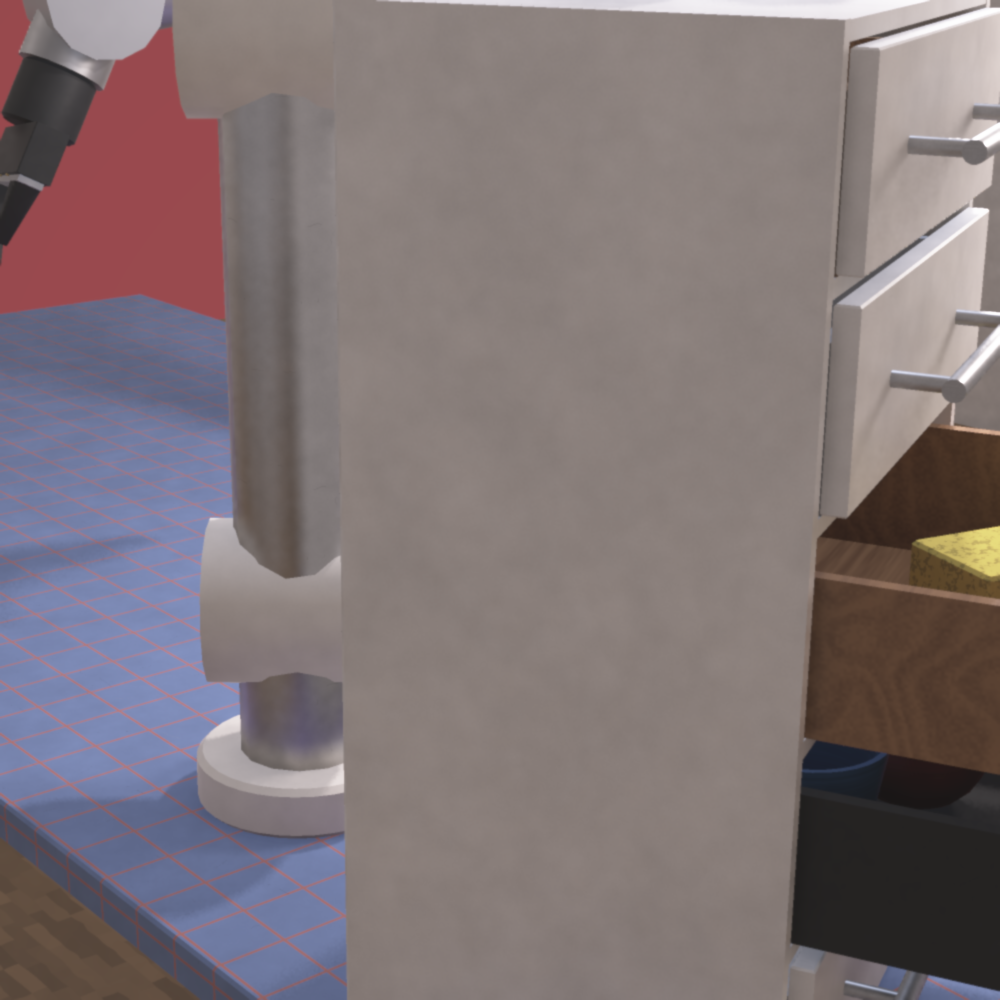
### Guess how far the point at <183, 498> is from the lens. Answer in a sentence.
The depth is 1898 millimetres.

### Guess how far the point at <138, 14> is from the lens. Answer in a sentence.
The depth is 1623 millimetres.

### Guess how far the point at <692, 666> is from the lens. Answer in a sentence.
The depth is 866 millimetres.

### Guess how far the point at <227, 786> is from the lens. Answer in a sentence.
The depth is 1235 millimetres.

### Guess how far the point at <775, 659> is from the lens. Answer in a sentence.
The depth is 849 millimetres.

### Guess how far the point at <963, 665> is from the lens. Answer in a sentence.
The depth is 830 millimetres.

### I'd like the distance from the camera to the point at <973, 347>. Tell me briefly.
1059 millimetres.

